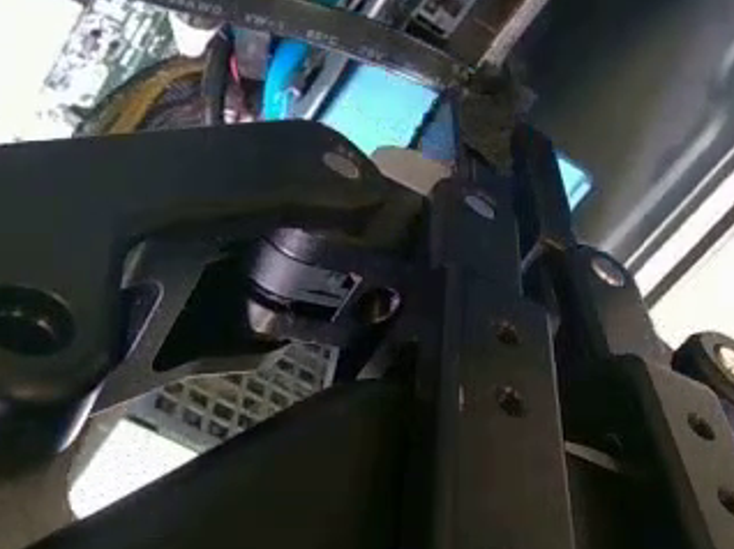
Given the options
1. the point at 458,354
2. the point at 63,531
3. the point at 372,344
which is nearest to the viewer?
the point at 63,531

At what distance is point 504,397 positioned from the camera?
8.4 centimetres

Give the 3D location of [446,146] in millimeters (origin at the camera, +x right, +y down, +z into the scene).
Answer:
(12, -19, 137)

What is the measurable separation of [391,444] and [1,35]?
265 mm

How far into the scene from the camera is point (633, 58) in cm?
22.3

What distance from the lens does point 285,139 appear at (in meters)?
0.11

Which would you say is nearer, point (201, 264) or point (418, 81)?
point (201, 264)

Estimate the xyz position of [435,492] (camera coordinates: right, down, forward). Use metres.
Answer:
(0.005, 0.017, 0.071)

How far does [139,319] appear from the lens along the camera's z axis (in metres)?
0.09

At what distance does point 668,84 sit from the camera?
0.665ft

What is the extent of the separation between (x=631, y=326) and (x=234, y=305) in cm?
4.8

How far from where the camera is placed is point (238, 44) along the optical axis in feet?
0.72

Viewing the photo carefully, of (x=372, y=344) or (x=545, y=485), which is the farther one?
(x=372, y=344)

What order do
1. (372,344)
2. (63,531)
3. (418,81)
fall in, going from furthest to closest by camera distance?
(418,81)
(372,344)
(63,531)

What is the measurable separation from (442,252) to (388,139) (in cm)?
6.9

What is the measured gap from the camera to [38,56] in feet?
1.00

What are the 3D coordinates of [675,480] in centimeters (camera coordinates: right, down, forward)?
(2.8, 1.8, 8.1)

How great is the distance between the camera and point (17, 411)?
6.7 cm

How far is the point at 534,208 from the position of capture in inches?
5.28

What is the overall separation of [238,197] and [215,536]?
3.8 centimetres

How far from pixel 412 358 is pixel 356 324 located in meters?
0.02

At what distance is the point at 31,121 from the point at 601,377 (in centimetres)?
27.0
